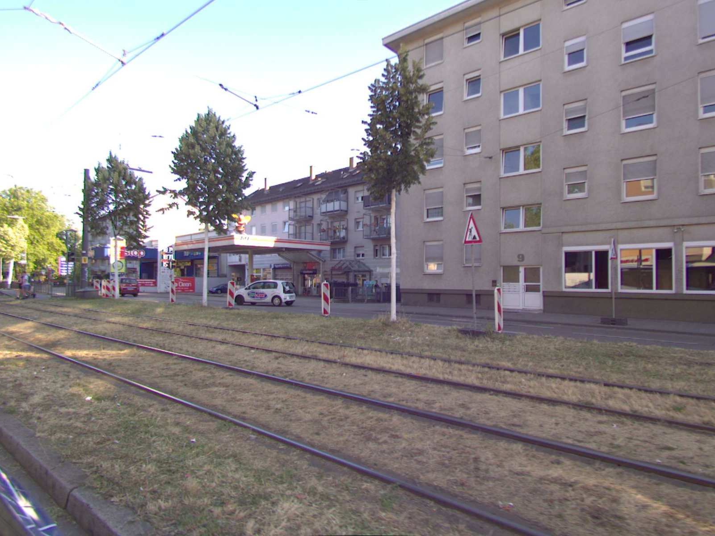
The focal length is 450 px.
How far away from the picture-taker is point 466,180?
72.2 feet

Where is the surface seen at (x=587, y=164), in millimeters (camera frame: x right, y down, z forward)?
(9572, -4175, 18330)

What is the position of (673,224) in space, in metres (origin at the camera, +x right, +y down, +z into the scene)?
(11.70, -1.59, 16.29)

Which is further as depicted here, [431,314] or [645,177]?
[431,314]

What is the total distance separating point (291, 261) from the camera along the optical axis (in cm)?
5343

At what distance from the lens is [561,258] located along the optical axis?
1896cm

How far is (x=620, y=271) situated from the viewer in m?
17.5

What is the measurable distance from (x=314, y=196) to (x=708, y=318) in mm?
41713

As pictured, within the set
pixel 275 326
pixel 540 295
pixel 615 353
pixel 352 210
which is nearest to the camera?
pixel 615 353

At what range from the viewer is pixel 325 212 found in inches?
1935

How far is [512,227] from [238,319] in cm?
1411

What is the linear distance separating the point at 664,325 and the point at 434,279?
10.2 metres

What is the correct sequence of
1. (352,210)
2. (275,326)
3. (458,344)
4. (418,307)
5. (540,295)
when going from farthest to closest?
(352,210), (418,307), (540,295), (275,326), (458,344)

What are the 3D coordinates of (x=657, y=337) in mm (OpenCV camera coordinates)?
(9015, 2023, 13259)

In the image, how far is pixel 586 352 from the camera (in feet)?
28.9

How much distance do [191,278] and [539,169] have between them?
206 feet

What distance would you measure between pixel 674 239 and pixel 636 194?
181 inches

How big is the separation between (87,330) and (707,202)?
21.0 metres

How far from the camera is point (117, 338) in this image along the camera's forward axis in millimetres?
11538

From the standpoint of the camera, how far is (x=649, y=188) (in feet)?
68.8

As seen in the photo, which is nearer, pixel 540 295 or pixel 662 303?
pixel 662 303

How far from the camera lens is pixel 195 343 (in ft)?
34.7

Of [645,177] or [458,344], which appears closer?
[458,344]
